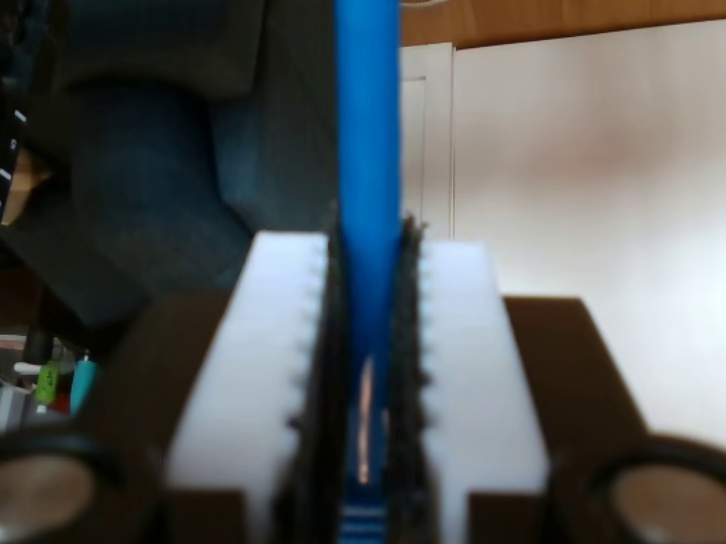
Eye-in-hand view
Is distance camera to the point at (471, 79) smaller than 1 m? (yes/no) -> No.
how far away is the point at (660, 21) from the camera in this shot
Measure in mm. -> 1974 mm.
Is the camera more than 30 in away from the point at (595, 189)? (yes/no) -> Yes.
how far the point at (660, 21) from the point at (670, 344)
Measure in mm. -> 786 mm.
